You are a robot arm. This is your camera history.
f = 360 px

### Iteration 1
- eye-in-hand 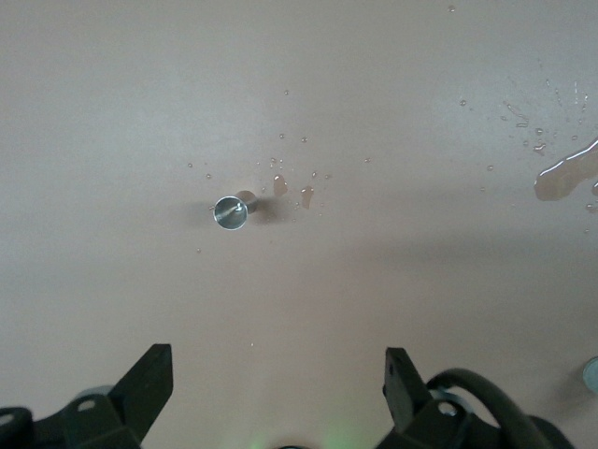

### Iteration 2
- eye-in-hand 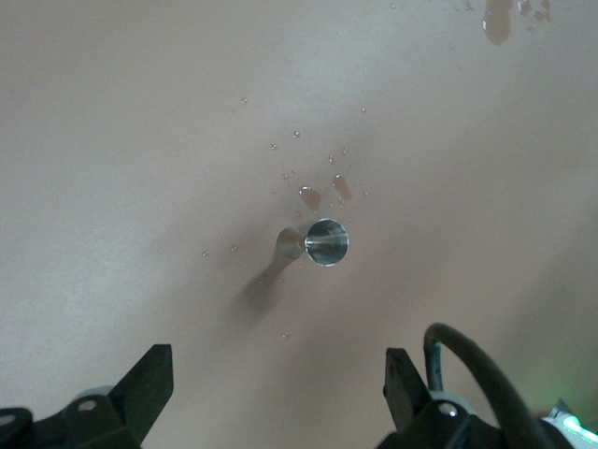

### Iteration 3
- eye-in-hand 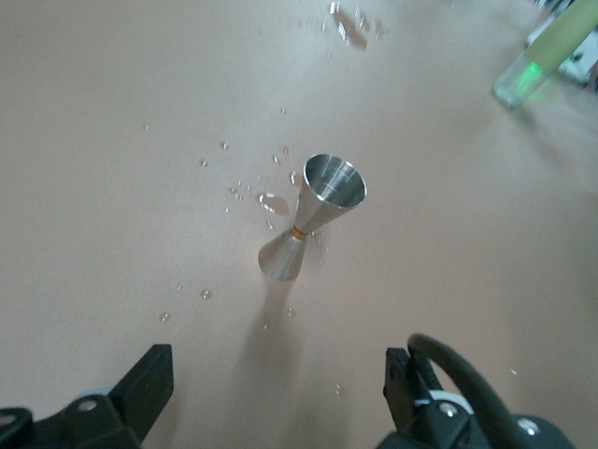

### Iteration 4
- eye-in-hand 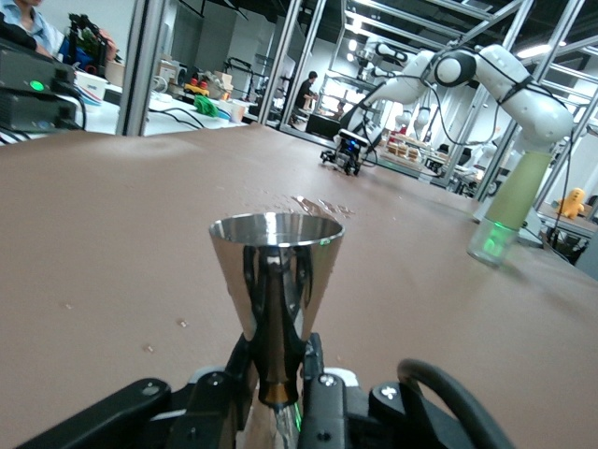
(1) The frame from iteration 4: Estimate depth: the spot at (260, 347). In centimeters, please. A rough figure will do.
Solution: The estimated depth of the spot at (260, 347) from the camera is 13 centimeters.

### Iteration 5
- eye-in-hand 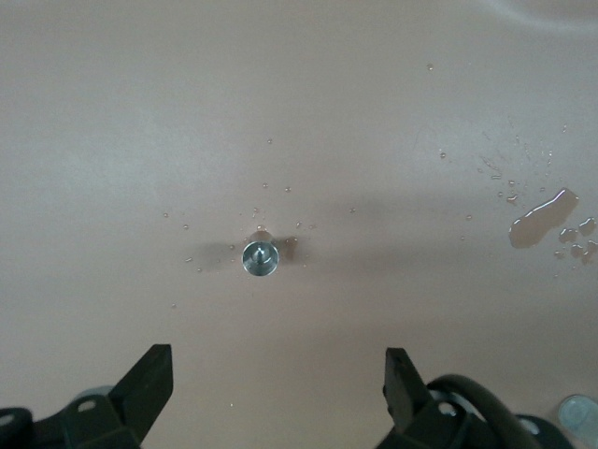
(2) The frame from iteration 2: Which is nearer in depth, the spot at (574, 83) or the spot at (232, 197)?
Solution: Checking the spot at (574, 83) against the spot at (232, 197), the one with less depth is the spot at (232, 197).
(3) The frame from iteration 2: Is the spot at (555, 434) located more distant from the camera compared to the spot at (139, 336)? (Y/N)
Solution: N
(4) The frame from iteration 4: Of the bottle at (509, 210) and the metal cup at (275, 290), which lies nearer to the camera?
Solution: Between the bottle at (509, 210) and the metal cup at (275, 290), the one closer to the camera is the metal cup.
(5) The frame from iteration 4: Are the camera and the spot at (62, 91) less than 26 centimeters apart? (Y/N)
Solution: N
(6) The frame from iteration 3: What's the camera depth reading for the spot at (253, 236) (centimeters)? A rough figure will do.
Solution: The spot at (253, 236) appears at a camera distance of 34 centimeters.
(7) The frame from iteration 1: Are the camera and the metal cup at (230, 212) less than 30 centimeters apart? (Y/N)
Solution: N
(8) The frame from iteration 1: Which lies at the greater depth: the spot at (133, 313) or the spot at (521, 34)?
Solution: Seen from the camera, of the spot at (133, 313) and the spot at (521, 34) the further one is the spot at (133, 313).
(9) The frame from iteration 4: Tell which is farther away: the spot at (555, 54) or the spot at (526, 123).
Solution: Of the spot at (555, 54) and the spot at (526, 123), the more remote from the camera is the spot at (555, 54).
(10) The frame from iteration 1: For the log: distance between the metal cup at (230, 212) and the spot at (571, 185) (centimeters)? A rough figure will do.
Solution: The direct distance between the metal cup at (230, 212) and the spot at (571, 185) works out to 56 centimeters.
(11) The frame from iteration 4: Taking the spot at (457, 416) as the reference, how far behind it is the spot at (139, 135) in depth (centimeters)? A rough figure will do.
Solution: Behind the spot at (457, 416), at a greater camera distance, sits the spot at (139, 135), by 63 centimeters.
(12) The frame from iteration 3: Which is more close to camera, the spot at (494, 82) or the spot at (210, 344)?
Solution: Comparing how far the spot at (494, 82) and the spot at (210, 344) are from the camera, the nearer is the spot at (210, 344).
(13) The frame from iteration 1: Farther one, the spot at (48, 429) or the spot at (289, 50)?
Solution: When the spot at (48, 429) and the spot at (289, 50) are compared by camera distance, the farther is the spot at (289, 50).
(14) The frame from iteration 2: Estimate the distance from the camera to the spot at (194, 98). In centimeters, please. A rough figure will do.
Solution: Measured from the camera, the spot at (194, 98) is 44 centimeters away.
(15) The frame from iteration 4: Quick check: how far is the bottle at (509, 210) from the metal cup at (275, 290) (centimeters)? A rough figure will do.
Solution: The metal cup at (275, 290) lies at a distance from the bottle at (509, 210) of about 73 centimeters.
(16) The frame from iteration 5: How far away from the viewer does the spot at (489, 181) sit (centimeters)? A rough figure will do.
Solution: The spot at (489, 181) is at a depth of 61 centimeters.
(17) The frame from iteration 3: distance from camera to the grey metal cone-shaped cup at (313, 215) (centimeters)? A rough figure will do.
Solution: The grey metal cone-shaped cup at (313, 215) is at a depth of 25 centimeters.
